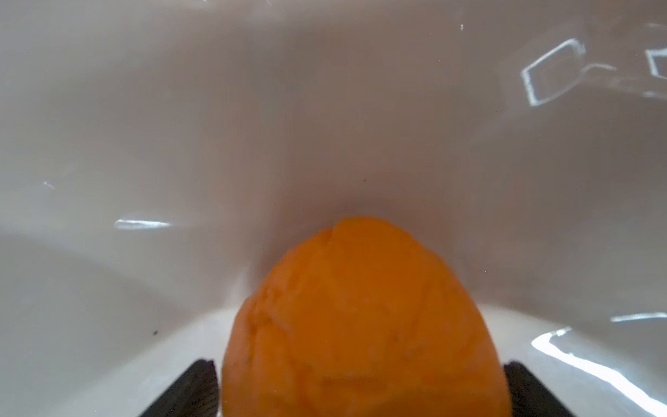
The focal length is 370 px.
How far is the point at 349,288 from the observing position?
0.078m

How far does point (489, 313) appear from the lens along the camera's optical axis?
0.127 metres

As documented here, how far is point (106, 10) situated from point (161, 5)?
11mm

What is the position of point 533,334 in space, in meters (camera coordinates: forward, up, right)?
(0.129, -0.041, 0.071)

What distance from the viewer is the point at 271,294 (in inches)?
3.28

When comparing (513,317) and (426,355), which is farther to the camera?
(513,317)

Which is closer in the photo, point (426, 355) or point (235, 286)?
point (426, 355)

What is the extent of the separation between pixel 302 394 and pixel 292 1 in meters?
0.072

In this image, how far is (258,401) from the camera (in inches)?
2.97

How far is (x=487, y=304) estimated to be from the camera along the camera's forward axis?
4.97 inches

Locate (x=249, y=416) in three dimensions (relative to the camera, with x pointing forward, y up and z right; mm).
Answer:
(76, -37, -16)

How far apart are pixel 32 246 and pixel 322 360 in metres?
0.075

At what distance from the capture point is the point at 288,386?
0.073m

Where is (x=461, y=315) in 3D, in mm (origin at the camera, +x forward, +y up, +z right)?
(78, -21, 27)

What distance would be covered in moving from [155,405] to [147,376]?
0.141 feet

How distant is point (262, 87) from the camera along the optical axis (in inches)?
3.22

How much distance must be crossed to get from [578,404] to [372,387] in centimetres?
11.2

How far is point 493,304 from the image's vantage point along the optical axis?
0.126 meters

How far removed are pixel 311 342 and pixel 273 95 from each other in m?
0.050

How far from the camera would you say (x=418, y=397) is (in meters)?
0.071
